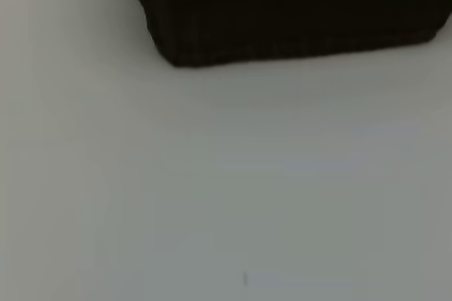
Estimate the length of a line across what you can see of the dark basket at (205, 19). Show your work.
Physical span: about 23.4 cm
Edge pixels: (147, 21), (444, 21)
Span in pixels = 444 - 147 = 297 px
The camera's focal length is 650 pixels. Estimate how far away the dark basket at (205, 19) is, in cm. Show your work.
Depth = focal length * physical span / span in pixels = 650 * 23.4 / 297 = 51.2 cm
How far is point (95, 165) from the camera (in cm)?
47.2
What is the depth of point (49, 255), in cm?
43.0
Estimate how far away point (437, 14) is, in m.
0.514
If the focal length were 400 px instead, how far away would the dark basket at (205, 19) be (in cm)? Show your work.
Depth = focal length * physical span / span in pixels = 400 * 23.4 / 297 = 31.5 cm
